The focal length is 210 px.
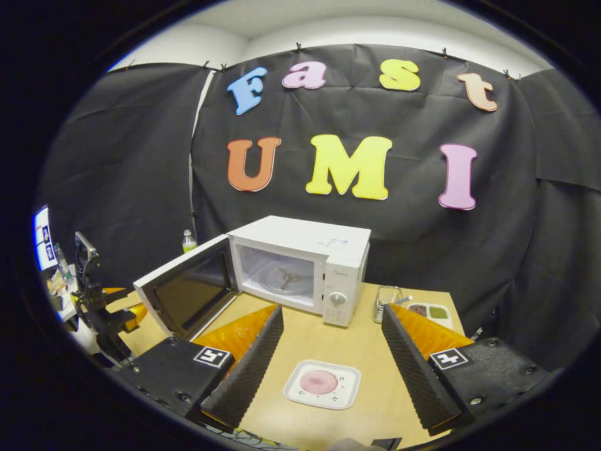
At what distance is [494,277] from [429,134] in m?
0.822

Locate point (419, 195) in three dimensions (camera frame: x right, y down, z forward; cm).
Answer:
(47.8, -14.5, 70.0)

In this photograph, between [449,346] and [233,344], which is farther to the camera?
[233,344]

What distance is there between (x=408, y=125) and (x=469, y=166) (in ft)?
1.088

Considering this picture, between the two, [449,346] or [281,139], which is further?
[281,139]

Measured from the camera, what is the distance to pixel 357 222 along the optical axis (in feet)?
2.765

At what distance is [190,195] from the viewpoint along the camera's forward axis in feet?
2.931

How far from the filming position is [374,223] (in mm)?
812

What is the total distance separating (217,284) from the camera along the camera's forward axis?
0.547 meters

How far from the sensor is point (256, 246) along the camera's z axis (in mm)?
563

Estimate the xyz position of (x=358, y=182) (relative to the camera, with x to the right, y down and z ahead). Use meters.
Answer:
(0.244, -0.211, 0.811)

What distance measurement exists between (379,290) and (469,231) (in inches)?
19.67

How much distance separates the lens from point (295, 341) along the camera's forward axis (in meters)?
0.443

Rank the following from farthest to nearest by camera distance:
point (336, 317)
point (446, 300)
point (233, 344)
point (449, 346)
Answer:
point (446, 300) > point (336, 317) > point (233, 344) > point (449, 346)

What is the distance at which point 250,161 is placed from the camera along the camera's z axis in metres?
0.877

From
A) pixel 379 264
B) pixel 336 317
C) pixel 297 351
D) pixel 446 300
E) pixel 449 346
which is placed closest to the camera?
pixel 449 346

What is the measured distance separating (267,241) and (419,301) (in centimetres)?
59.5

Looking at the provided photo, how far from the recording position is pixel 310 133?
2.718 ft

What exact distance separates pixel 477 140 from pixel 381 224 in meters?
0.638

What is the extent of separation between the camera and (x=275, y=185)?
0.882 metres

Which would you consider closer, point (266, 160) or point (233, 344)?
point (233, 344)

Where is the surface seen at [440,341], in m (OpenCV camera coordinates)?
(0.072, 0.072, 0.069)

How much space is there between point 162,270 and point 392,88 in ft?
3.661
